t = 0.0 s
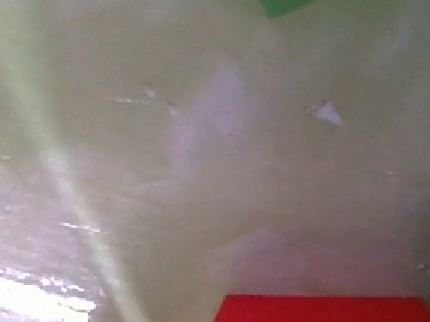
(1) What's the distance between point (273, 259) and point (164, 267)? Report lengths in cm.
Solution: 1.7 cm
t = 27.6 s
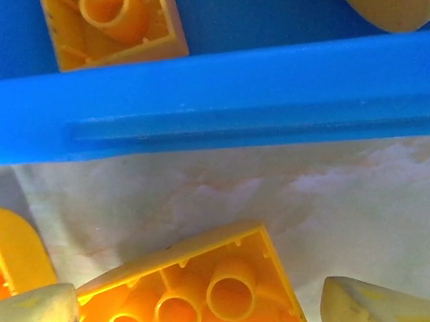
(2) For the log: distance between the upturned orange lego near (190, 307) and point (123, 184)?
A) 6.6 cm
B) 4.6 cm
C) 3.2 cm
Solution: B)
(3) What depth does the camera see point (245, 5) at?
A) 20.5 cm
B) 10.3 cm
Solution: B)
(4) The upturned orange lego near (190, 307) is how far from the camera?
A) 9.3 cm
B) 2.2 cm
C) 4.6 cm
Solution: A)
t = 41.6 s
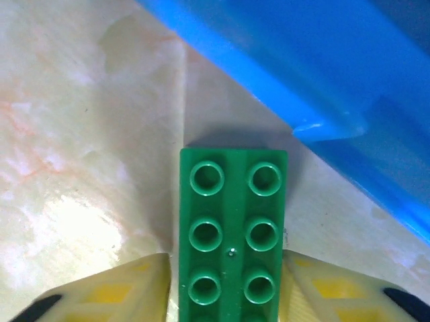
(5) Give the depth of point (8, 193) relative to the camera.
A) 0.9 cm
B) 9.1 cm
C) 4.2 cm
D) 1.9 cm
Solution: B)
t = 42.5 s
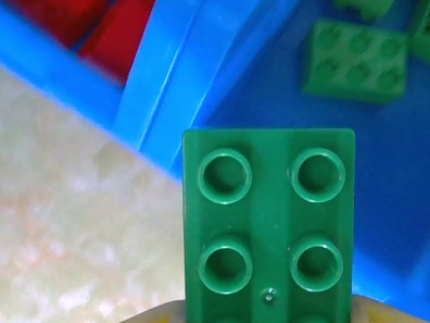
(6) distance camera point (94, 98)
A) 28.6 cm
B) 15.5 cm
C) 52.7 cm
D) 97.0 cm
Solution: B)
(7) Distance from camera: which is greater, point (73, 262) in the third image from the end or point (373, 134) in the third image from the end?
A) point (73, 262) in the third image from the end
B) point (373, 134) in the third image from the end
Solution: A)
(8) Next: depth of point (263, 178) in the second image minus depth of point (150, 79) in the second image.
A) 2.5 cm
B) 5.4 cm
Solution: B)
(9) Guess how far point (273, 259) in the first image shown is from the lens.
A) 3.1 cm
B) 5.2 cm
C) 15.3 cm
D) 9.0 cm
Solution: D)
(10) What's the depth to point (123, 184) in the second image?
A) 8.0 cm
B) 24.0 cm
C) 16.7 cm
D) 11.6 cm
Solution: D)
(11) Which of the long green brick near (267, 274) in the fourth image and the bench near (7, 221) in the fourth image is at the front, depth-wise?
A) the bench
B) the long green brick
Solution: B)
